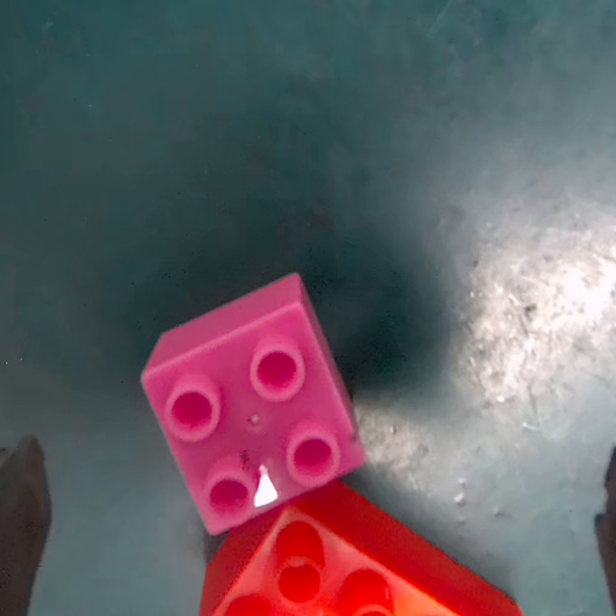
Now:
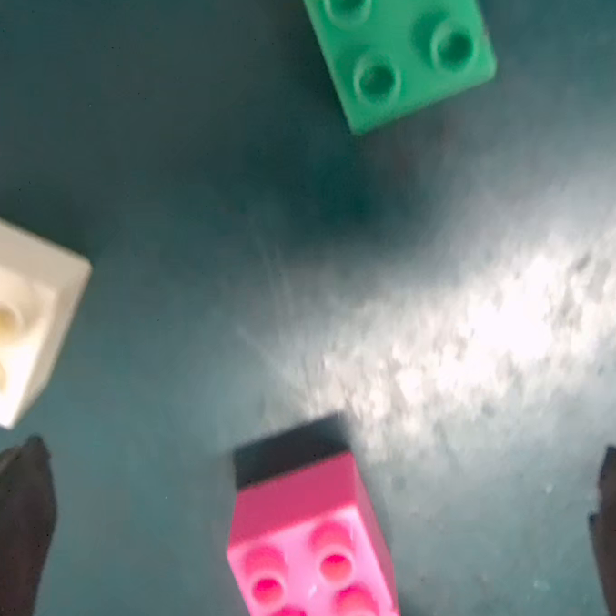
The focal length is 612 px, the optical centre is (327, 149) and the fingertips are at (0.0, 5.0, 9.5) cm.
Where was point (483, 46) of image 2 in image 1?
out of view
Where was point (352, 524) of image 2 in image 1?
[299, 323]
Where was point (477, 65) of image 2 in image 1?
out of view
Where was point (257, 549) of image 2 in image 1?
[182, 364]
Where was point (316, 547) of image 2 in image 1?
[254, 352]
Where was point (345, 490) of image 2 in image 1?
[289, 296]
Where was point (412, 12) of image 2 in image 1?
out of view
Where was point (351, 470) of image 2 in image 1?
[297, 283]
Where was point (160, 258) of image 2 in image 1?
[55, 44]
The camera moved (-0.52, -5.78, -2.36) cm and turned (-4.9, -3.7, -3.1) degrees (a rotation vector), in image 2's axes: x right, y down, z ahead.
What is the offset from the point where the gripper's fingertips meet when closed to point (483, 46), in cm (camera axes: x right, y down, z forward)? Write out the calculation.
Match in image 1: out of view, so can't triangulate
Depth ≈ 11.9 cm
Right of the camera = (x - centre x) × depth / focal length = (483 - 327) × 11.9 / 612 = 3.0 cm
Down from the camera = (y - centre y) × depth / focal length = (46 - 149) × 11.9 / 612 = -2.0 cm
From the fingertips = (right, down, depth) - fingertips = (3.0, -2.0, 11.9) - (0.0, 5.0, 9.5) = (3.0, -7.0, 2.4) cm
Between the fingers? no
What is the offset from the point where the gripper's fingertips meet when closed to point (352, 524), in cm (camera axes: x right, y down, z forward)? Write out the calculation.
Match in image 1: (299, 323)
Lens distortion: small
With the camera's turn undone = (299, 323) rotated by (4.9, 3.7, 3.1) degrees = (331, 267)
Disparity in y = 267 - 524 = -257 px
Pixels from centre = 267 - 149 = 118 px
Depth = (focal length × move down - pixels from centre × move ahead) / disparity = (612 × (-5.78) - 118 × (-2.36)) / (-257) = (-3537.36 - (-278.48)) / (-257) = -3258.88 / (-257) = 12.7 cm
Right of the camera ≈ 0.5 cm
Down from the camera ≈ 7.3 cm
From the fingertips = (right, down, depth) - fingertips = (0.5, 7.3, 12.7) - (0.0, 5.0, 9.5) = (0.5, 2.3, 3.2) cm
Between the fingers? no
